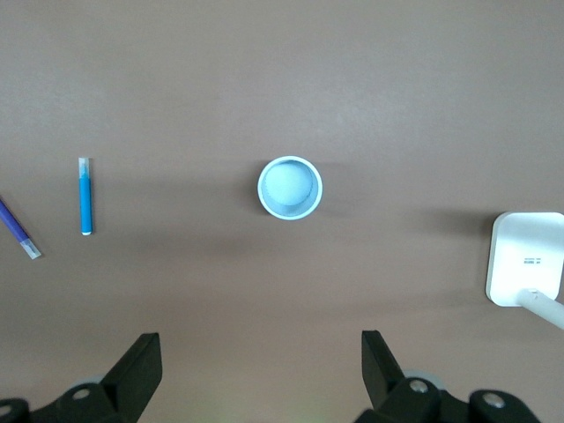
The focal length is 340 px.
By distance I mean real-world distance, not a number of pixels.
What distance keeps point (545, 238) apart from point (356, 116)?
382 mm

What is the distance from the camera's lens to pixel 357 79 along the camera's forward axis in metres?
0.538

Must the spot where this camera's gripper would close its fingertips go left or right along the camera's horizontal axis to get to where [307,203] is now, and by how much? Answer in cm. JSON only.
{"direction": "right", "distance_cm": 4.6}

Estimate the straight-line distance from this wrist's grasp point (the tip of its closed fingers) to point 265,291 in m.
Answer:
0.454

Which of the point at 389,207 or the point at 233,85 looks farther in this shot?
the point at 389,207

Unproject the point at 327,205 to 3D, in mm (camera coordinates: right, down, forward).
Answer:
(73, -12, 579)

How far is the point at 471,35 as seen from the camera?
1.721ft

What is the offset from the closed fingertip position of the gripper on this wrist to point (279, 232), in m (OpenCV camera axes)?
(0.003, -0.026, 0.424)

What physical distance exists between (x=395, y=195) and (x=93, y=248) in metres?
0.531

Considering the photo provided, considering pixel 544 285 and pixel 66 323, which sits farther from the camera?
pixel 66 323

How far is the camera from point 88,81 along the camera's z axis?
540mm

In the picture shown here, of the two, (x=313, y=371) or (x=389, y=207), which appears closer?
(x=389, y=207)

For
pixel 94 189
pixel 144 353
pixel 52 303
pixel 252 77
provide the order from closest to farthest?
1. pixel 144 353
2. pixel 252 77
3. pixel 94 189
4. pixel 52 303

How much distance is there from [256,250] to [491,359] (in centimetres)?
48.6

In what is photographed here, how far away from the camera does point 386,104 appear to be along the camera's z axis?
0.545 meters

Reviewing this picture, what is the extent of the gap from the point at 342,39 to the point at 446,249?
392 mm

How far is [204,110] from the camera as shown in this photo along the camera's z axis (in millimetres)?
549

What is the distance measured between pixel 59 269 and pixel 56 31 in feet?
1.293

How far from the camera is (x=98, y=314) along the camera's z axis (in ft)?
2.036

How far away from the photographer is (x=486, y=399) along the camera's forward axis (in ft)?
0.311

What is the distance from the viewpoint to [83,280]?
60.8cm

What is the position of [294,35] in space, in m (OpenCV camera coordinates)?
(0.017, -0.275, 0.526)

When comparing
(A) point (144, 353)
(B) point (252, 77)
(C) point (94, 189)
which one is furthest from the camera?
(C) point (94, 189)

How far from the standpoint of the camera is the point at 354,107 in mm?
547

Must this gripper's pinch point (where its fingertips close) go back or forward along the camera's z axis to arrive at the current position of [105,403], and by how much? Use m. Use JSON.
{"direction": "back", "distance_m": 0.065}

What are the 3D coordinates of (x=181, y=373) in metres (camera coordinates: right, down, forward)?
(-0.196, 0.305, 0.644)

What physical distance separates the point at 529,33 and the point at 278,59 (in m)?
0.391
